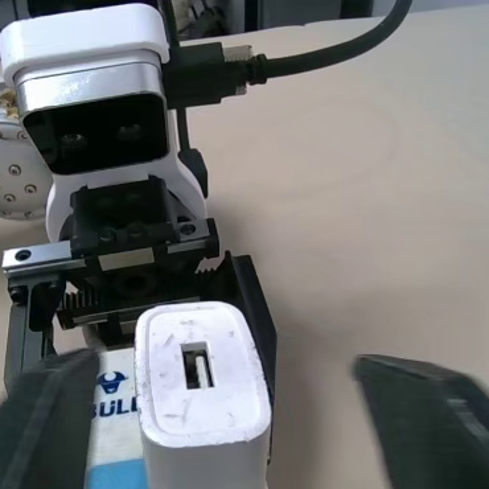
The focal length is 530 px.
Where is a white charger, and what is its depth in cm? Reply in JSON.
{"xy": [202, 397], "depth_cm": 10.3}
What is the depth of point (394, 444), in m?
0.092
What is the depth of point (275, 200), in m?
0.309
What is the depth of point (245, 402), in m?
0.101
